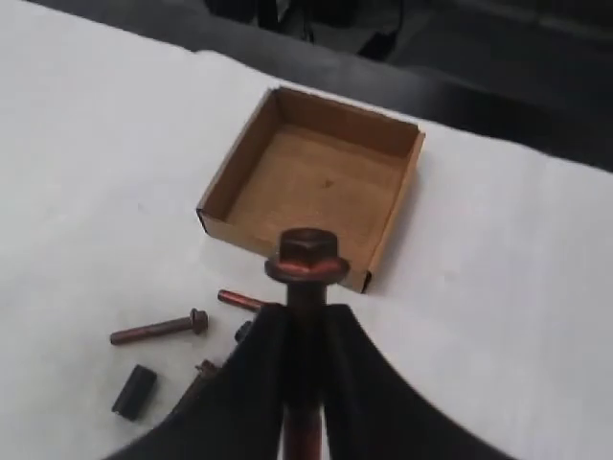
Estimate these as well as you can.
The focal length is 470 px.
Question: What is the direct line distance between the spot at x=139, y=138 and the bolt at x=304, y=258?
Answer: 40.7 cm

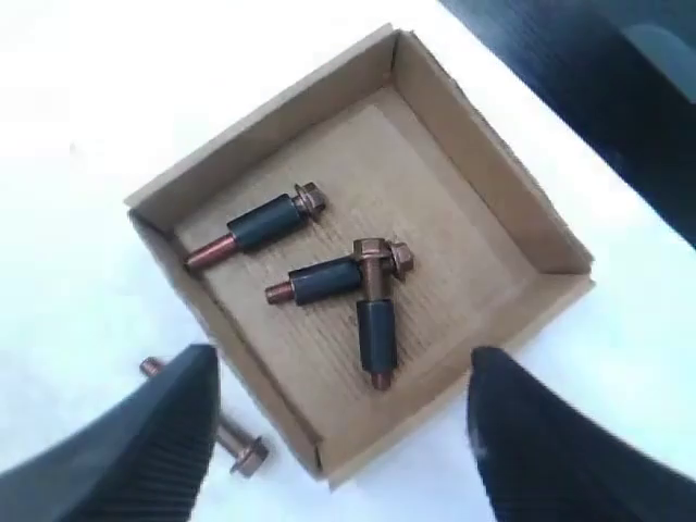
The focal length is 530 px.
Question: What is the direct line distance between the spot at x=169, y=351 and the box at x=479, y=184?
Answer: 18.2 cm

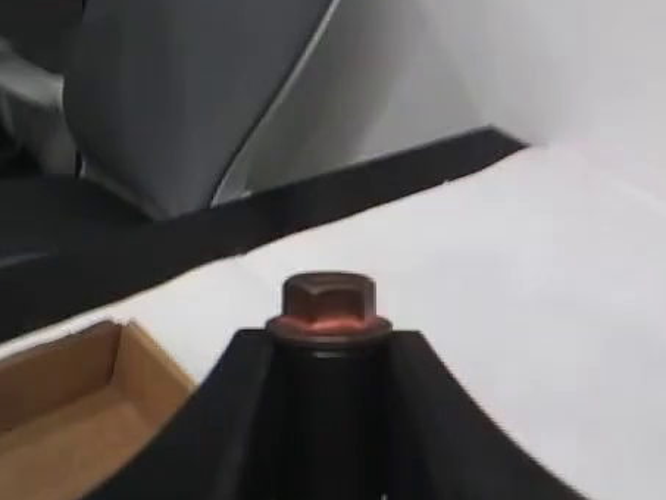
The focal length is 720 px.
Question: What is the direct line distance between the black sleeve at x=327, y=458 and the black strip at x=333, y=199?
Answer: 47.6 cm

